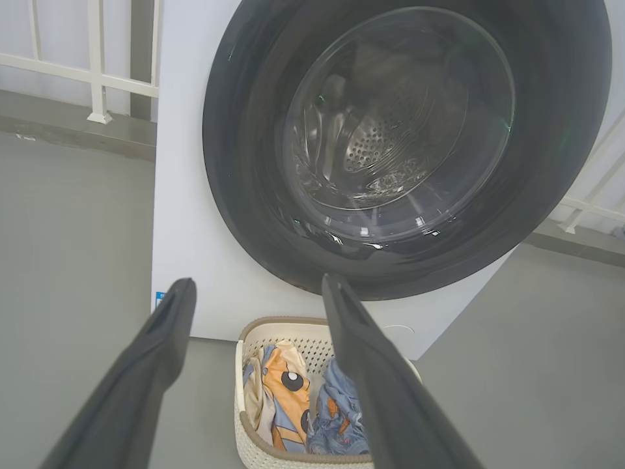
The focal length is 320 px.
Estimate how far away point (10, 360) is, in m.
0.51
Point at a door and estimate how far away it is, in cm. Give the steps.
Pixel: (243, 162)
Edges: (203, 150), (589, 150)
Apparent span = 589 - 203 = 386 px
Actual span ~ 46.7 cm
Depth = focal length * actual span / apparent span = 320 * 46.7 / 386 = 38.7 cm
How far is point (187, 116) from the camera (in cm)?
37.6
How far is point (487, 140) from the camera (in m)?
0.43
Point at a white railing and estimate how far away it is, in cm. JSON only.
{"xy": [96, 71], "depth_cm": 101.6}
